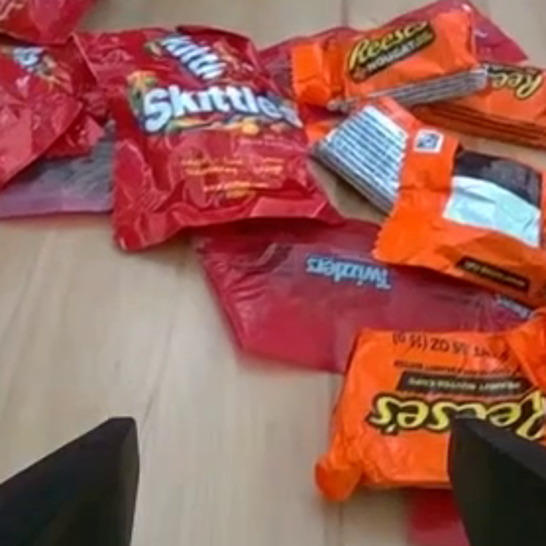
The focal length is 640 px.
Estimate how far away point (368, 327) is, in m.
0.18
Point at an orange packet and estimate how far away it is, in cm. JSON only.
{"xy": [533, 378], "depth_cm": 15.8}
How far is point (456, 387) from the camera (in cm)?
16.1
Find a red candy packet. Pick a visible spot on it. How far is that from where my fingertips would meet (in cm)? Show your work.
Where the fingertips would meet: at (298, 453), depth: about 11.0 cm
Red candy packet: at (305, 289), depth: about 18.8 cm
Forward = object depth - fingertip depth = 18.8 - 11.0 = 7.8 cm
Right of the fingertips: about 0.9 cm
Down from the fingertips: about -3.4 cm
Total distance = sqrt(forward^2 + right^2 + down^2) = sqrt(7.8^2 + 0.9^2 + (-3.4)^2) = 8.6 cm
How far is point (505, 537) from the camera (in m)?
0.09
